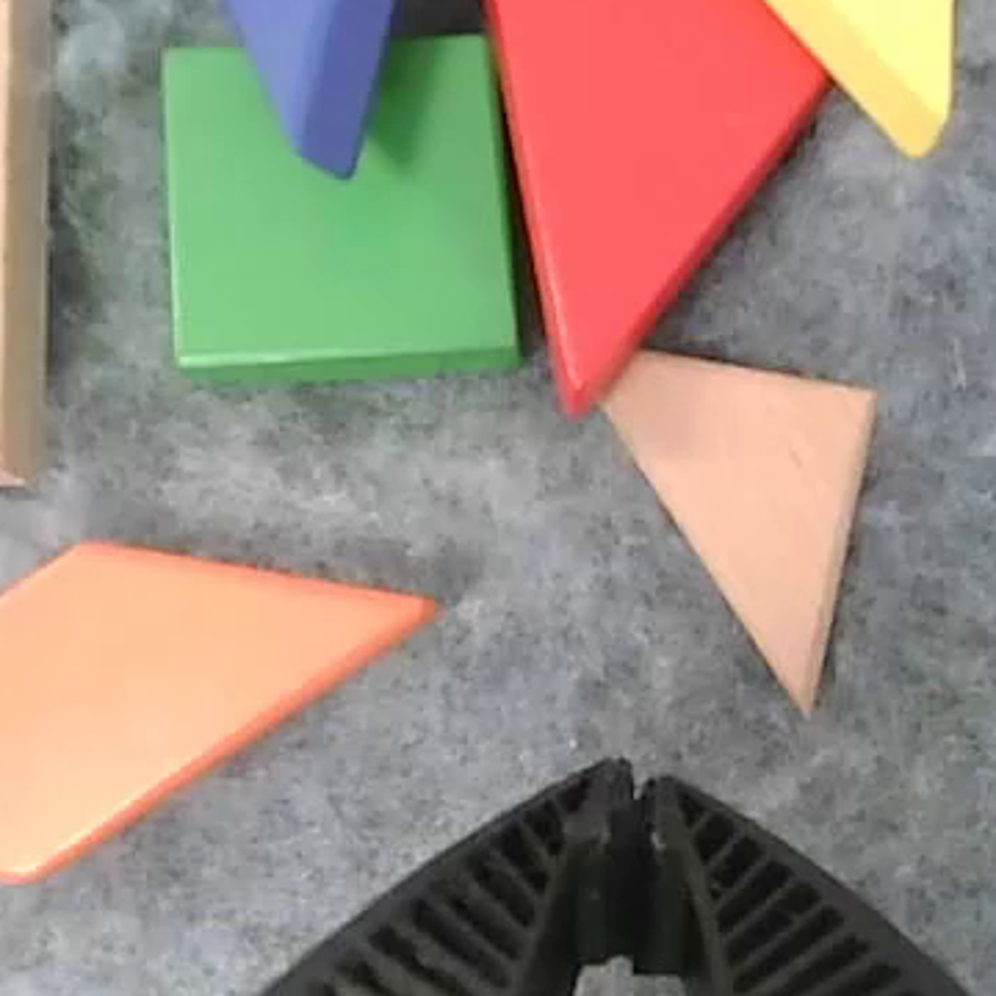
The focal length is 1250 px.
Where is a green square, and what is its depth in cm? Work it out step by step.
Pixel: (344, 214)
Edge pixels: (168, 219), (516, 200)
Span in the image = √((516 − 168)² + (219 − 200)²) = 349 px
Real span ≈ 3.5 cm
Depth = focal length × real span ÷ span in the image = 1250 × 3.5 ÷ 349 = 12.5 cm
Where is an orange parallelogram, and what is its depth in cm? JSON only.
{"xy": [78, 698], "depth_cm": 12.2}
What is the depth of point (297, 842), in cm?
12.6
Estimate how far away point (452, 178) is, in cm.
12.7
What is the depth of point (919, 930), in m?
0.130
